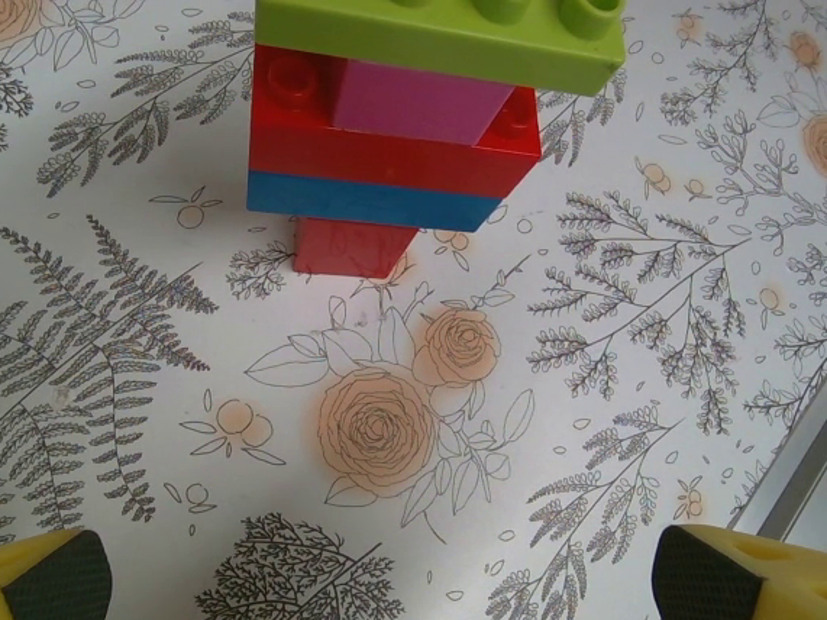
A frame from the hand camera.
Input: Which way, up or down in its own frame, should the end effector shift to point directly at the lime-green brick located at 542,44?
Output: up
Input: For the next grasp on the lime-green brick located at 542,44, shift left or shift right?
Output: right
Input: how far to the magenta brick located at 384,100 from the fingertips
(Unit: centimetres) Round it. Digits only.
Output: 8
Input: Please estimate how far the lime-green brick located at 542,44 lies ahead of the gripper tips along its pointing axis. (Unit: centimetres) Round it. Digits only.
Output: 4
